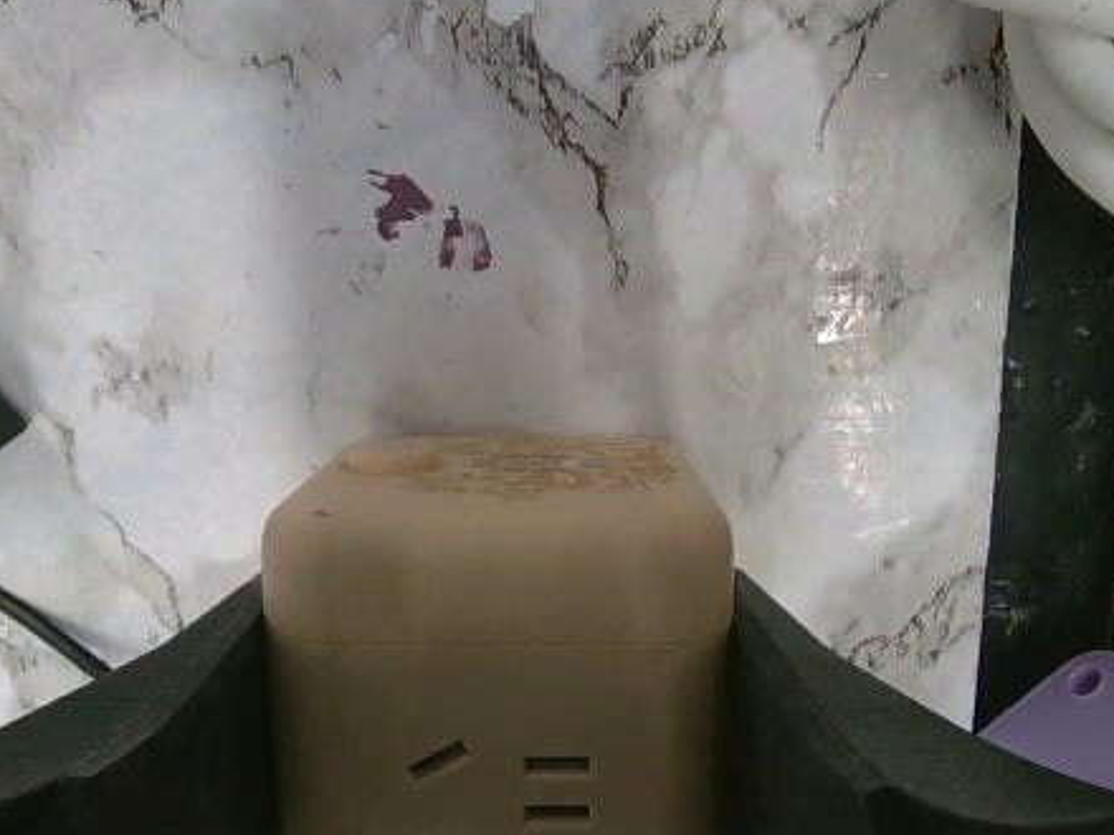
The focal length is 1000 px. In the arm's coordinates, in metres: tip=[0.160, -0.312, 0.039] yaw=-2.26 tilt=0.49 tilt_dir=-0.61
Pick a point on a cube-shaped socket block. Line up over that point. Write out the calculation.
Cube-shaped socket block: pixel (494, 704)
Where the gripper would land: (507, 590)
Gap right in the image ≈ 0.002 m
Gap up in the image ≈ 0.005 m (measured parallel to the ground, though from here the point appears below the landing spot)
Image right, in the arm's axes = (cos(yaw), sin(yaw)) = (cos(-2.26), sin(-2.26)) = (-0.636, -0.772)
Image up, in the arm's axes = (-sin(yaw), cos(yaw)) = (0.772, -0.636)
Move = gap right × image right + gap up × image up = 0.002 × (-0.636, -0.772) + 0.005 × (0.772, -0.636) = (0.003, -0.005) m
Target = tip + move = (0.160, -0.312) + (0.003, -0.005) = (0.163, -0.317) m
Length of the move = √(0.003² + (-0.005)²) = 0.006 m
Already lined up (within 0.02 m)? 0.006 < 0.02, so yes
